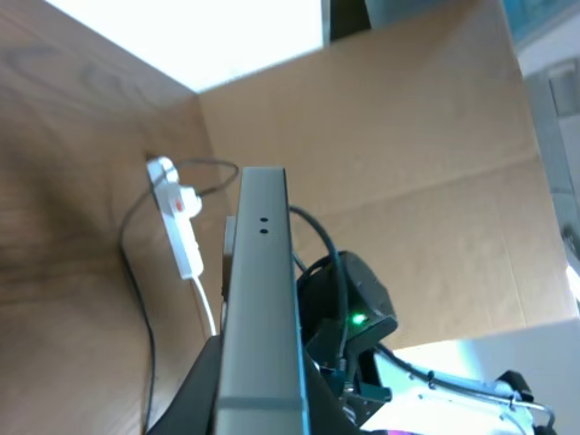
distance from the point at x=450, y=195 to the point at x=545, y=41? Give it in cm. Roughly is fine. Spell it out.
Two hundred thirty-six centimetres
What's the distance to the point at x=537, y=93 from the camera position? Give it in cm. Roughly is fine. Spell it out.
Three hundred twelve centimetres
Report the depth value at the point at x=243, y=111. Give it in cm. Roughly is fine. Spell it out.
One hundred five centimetres
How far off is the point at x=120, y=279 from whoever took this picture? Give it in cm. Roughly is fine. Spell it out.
Forty-eight centimetres
